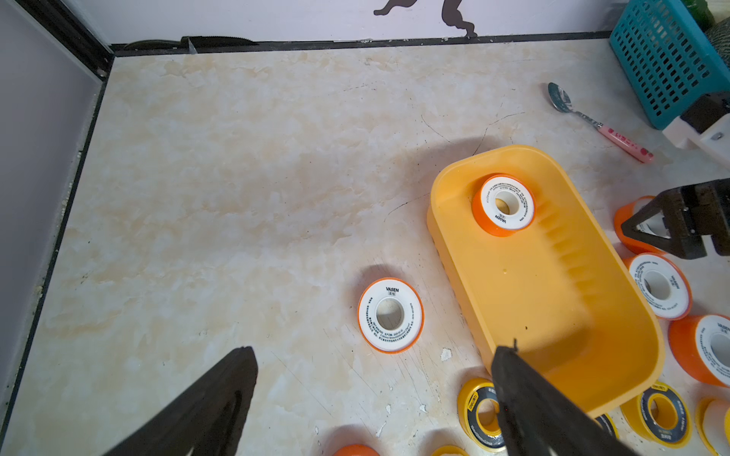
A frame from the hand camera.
The orange sealing tape roll at column 660, row 279 lies roughly 40 cm from the fingertips.
